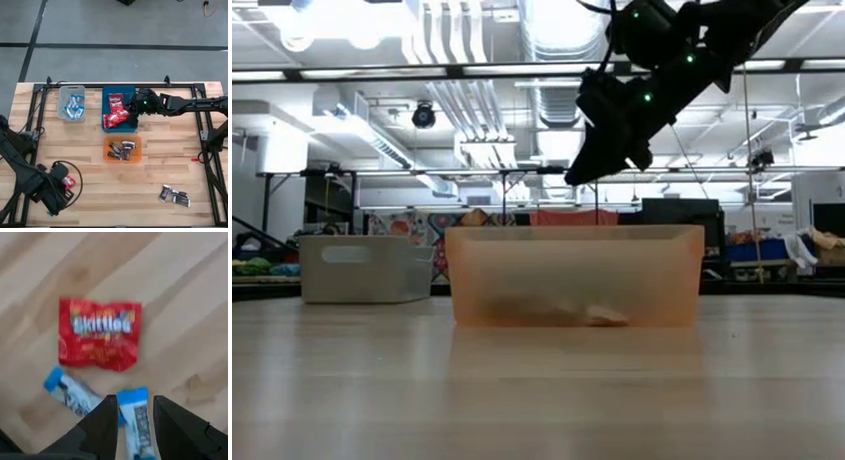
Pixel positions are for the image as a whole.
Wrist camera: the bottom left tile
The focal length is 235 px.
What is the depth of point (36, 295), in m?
0.236
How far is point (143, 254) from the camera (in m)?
0.224
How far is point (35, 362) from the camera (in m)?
0.253
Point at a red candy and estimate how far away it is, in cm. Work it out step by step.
Position in the image: (97, 333)
Edge pixels: (58, 331), (139, 337)
Span in pixels = sqrt((139 - 58)**2 + (337 - 331)**2) = 81 px
True span ~ 8.2 cm
Depth = focal length * true span / span in pixels = 235 * 8.2 / 81 = 23.8 cm
